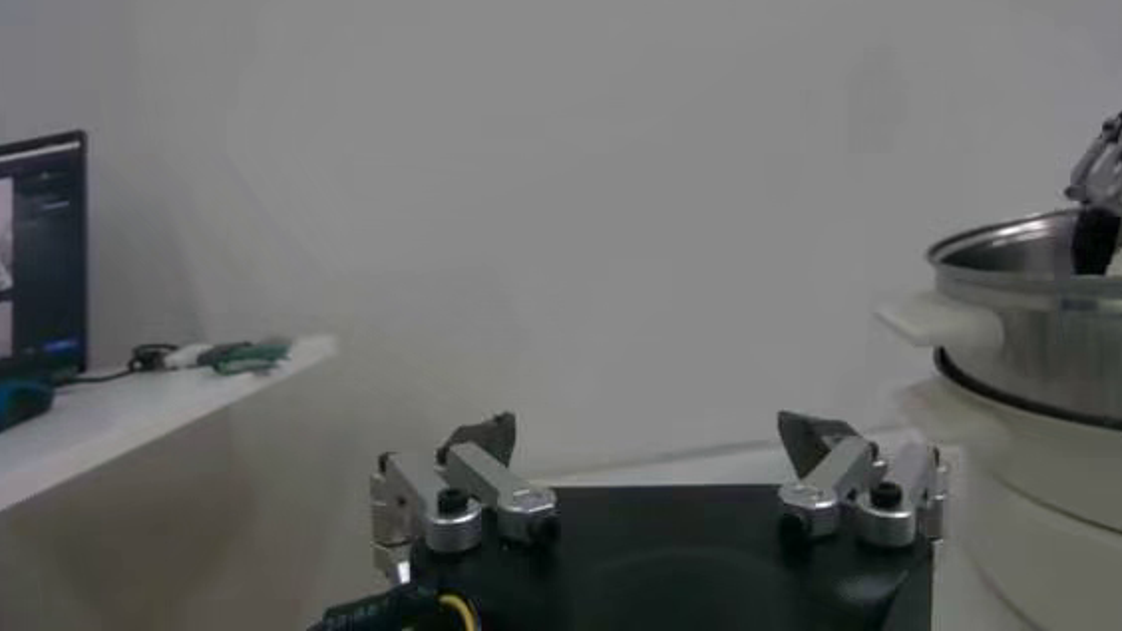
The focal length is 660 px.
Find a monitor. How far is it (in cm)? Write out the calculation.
Pixel: (26, 253)
Edges: (29, 140), (29, 353)
Apparent size = 353 − 140 = 213 px
Physical size ≈ 21.8 cm
Depth = focal length × physical size / apparent size = 660 × 21.8 / 213 = 67.5 cm
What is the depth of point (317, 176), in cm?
72.5
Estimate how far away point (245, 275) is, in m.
0.749
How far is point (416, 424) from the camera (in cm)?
75.2
